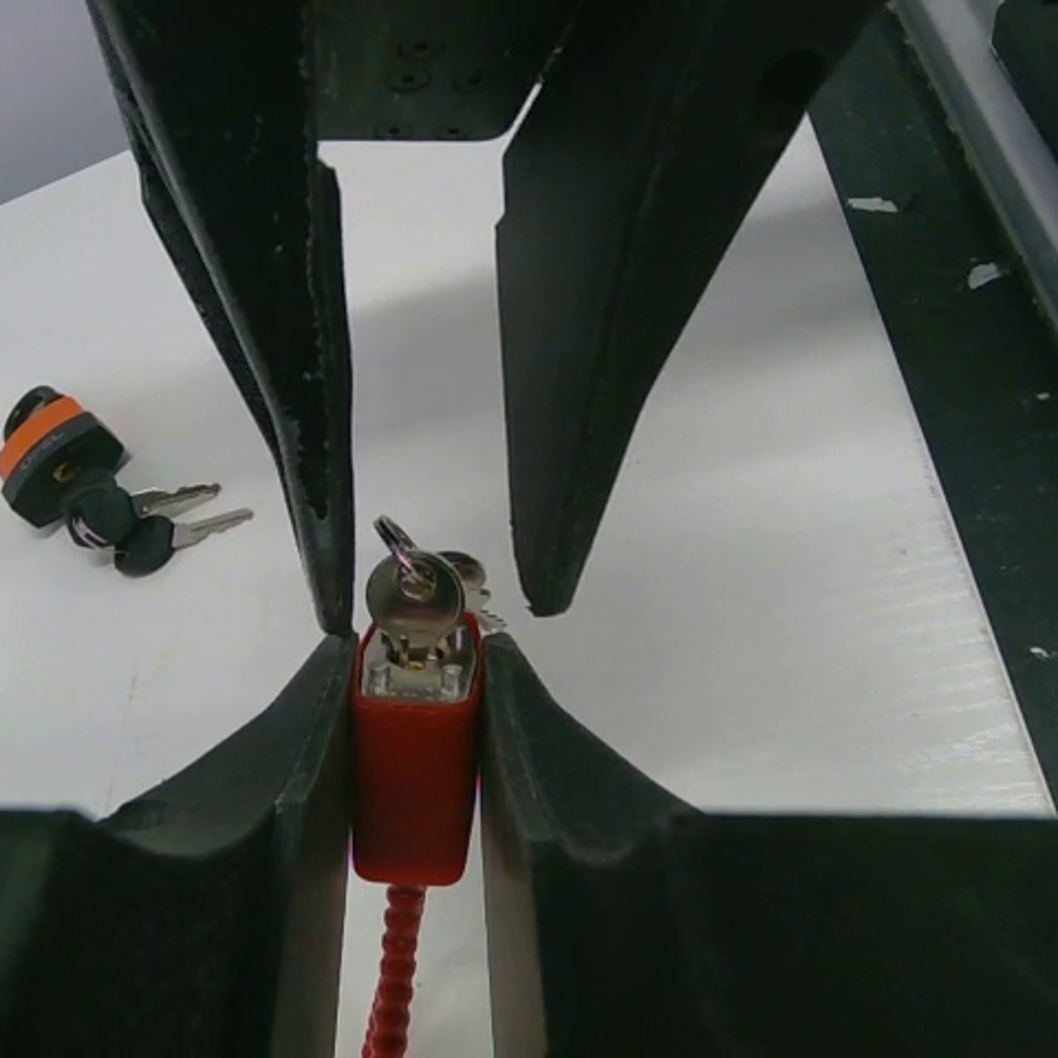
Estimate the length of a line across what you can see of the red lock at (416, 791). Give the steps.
Real size ≈ 1.7 cm
Edges: (355, 784), (474, 798)
Size in the image = √((474 - 355)² + (798 - 784)²) = 120 px
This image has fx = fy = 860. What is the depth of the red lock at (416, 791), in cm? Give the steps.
Distance from the camera = focal length × real size / size in the image = 860 × 1.7 / 120 = 12.2 cm
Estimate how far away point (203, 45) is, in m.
0.07
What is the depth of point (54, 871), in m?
0.04
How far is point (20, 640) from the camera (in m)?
0.31
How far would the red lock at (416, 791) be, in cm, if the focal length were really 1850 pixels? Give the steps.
Distance from the camera = focal length × real size / size in the image = 1850 × 1.7 / 120 = 26.2 cm
